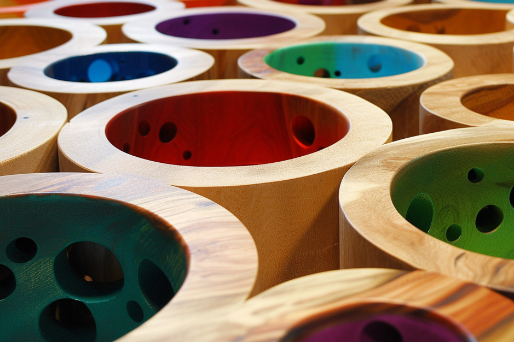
Q1. I'm checking: the circular wooden rim near x=323, y=160 further than 57 cm from the camera?
A1. Yes

Q2. Is the surface at x=452, y=217 more in the foreground than the red interior with holes near x=227, y=129?
A2. Yes

Q3. Would the surface at x=11, y=308 be more than 160 cm from the camera in this shot?
A3. No

